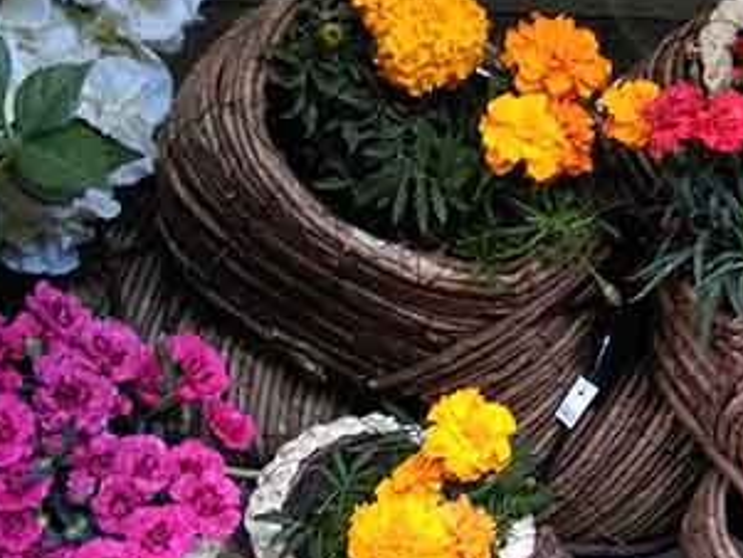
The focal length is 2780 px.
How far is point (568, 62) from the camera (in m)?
1.70
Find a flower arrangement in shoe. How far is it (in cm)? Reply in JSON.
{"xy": [16, 477], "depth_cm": 161.3}
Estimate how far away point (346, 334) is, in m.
1.75
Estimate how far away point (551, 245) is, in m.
1.73
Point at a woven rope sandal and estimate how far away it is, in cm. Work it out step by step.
Position in the image: (413, 302)
Edge pixels: (166, 129), (684, 499)
Span in the image = √((684 - 166)² + (499 - 129)²) = 637 px
True span ≈ 39.9 cm
Distance from the camera = focal length × true span / span in the image = 2780 × 39.9 / 637 = 174.1 cm
